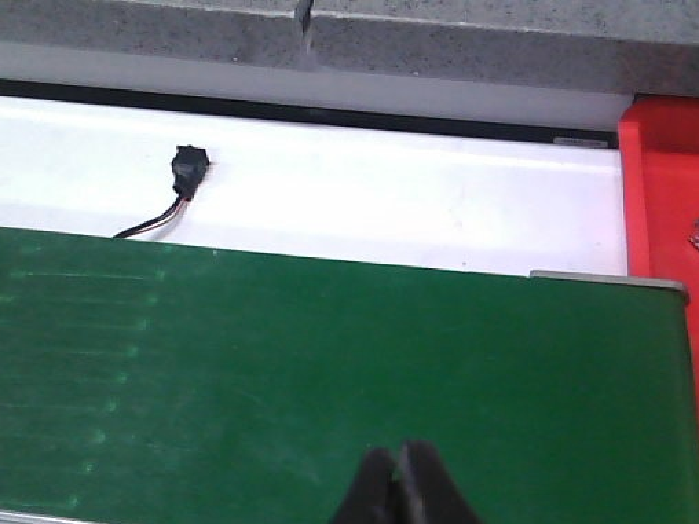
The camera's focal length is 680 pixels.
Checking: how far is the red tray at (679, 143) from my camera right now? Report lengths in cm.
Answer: roughly 46.9 centimeters
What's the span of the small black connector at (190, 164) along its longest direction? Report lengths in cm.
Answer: roughly 3.7 centimeters
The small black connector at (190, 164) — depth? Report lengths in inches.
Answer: roughly 18.5 inches
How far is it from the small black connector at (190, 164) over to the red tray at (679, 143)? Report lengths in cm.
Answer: roughly 33.7 centimeters
